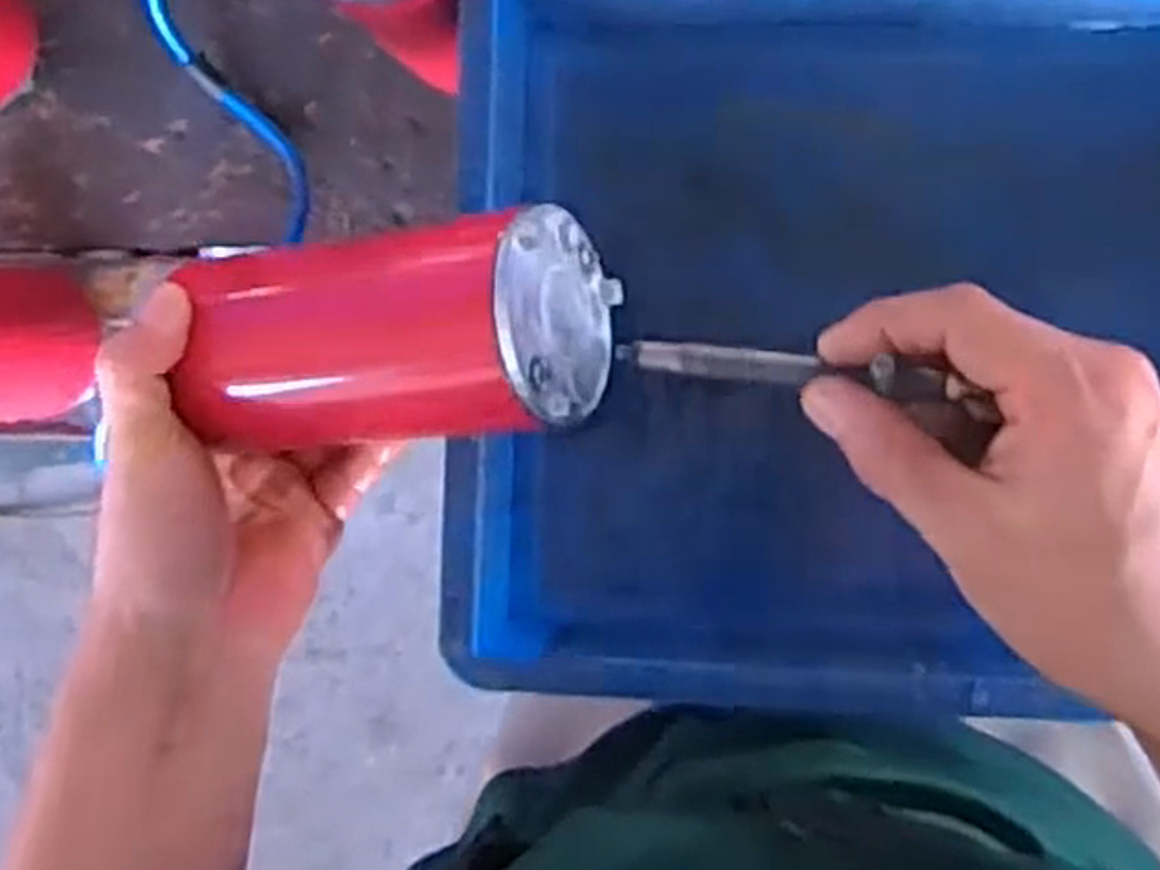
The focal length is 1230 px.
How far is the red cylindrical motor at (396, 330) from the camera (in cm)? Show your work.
Opposite edges: (170, 370), (614, 325)
True span: about 16.4 cm
Apparent span = sqrt((614 - 170)^2 + (370 - 325)^2) = 446 px
Distance = focal length * true span / apparent span = 1230 * 16.4 / 446 = 45.2 cm
